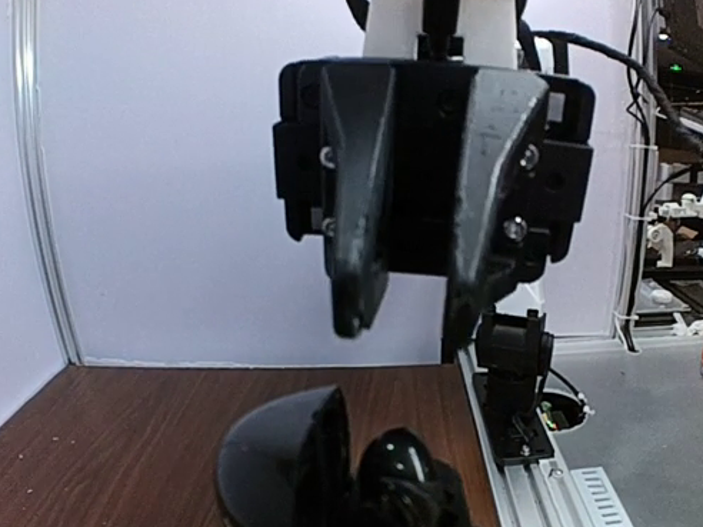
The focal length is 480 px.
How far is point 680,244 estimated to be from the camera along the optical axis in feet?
3.475

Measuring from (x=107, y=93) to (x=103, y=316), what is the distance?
394mm

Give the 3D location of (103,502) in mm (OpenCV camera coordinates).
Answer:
(-285, 258, 445)

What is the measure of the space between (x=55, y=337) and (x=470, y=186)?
0.930 metres

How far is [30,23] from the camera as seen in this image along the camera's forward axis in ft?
2.195

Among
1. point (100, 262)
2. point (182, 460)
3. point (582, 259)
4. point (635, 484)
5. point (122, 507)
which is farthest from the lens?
point (100, 262)

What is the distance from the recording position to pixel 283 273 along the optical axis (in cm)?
75.6

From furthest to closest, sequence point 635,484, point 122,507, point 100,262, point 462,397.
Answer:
point 100,262
point 462,397
point 122,507
point 635,484

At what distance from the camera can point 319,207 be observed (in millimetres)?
165

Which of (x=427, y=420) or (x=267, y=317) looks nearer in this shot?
(x=427, y=420)

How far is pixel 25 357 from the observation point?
0.702m

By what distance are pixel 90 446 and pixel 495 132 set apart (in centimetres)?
64.5

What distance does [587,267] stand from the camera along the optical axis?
0.716m

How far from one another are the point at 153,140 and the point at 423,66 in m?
0.701

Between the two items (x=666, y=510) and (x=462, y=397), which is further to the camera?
(x=462, y=397)

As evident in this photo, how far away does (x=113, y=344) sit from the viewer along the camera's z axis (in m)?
0.823

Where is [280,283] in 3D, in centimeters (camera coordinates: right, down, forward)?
(-11.3, 3.1, 76.1)

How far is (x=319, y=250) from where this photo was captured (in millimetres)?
740

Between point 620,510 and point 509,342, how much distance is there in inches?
8.51

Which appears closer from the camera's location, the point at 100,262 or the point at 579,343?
the point at 579,343

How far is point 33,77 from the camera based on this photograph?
69.8 cm

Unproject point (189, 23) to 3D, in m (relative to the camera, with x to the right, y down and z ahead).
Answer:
(-0.259, -0.375, 0.665)

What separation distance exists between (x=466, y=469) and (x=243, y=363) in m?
0.456
